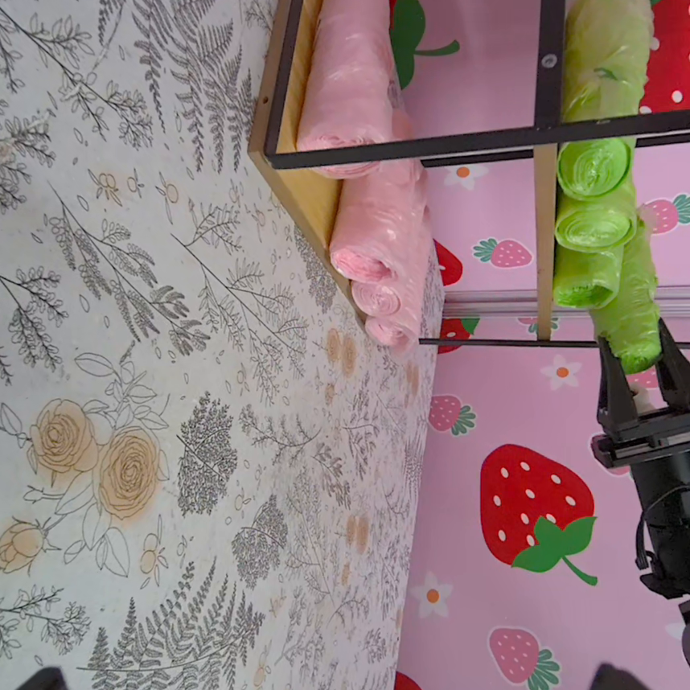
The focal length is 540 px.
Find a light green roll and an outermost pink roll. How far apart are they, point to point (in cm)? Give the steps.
Light green roll: at (588, 273), depth ≈ 41.8 cm
Outermost pink roll: at (347, 109), depth ≈ 34.1 cm
Gap across the image ≈ 20.6 cm
Depth gap = 41.8 − 34.1 = 7.7 cm
Straight-line distance = √(gap across the image² + depth gap²) = √(20.6² + 7.7²) = 22.0 cm
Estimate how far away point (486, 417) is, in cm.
85.6
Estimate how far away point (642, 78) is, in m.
0.334
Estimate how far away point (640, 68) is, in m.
0.332
